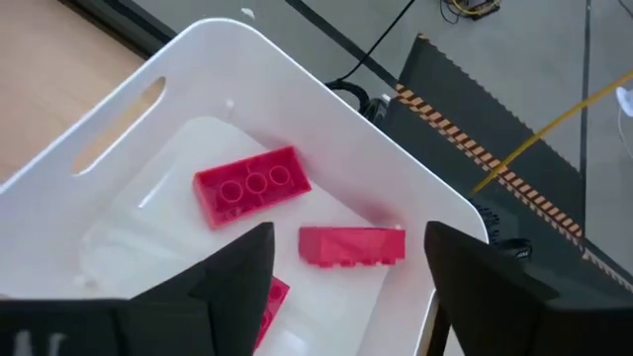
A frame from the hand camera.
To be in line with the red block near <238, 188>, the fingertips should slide 54 millimeters left.
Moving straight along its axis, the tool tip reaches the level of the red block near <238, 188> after 70 millimeters.
